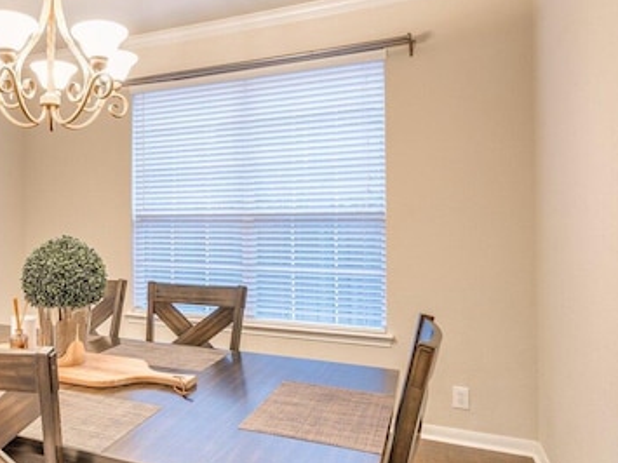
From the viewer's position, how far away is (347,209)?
127 inches

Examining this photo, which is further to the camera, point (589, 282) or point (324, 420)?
point (589, 282)

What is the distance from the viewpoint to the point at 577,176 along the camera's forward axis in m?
2.12

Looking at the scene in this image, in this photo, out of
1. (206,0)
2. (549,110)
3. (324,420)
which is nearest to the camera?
(324,420)

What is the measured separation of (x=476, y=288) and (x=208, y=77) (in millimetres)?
2144

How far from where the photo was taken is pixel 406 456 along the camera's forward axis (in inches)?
44.0

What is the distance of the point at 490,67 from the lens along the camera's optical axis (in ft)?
9.82

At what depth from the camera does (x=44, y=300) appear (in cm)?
161

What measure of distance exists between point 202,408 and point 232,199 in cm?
212

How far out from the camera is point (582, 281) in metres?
2.06

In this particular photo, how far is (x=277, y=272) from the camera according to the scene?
3364 millimetres

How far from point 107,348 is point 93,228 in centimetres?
196

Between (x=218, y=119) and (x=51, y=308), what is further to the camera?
(x=218, y=119)

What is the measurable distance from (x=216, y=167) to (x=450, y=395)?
2015 mm

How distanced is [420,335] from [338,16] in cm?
236

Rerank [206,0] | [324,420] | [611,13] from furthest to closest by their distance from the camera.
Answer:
1. [206,0]
2. [611,13]
3. [324,420]

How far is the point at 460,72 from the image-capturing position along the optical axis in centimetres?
303

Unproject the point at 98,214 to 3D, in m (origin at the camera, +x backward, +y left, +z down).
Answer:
(-3.70, 1.62, -0.13)

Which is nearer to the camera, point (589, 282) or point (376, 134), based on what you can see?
point (589, 282)

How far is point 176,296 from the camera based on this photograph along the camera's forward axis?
2.33 metres

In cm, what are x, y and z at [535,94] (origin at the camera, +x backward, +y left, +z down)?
(-290, -115, -72)

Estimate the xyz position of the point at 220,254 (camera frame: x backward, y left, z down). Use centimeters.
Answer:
(-349, 63, 16)

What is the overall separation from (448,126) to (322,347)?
4.92 feet
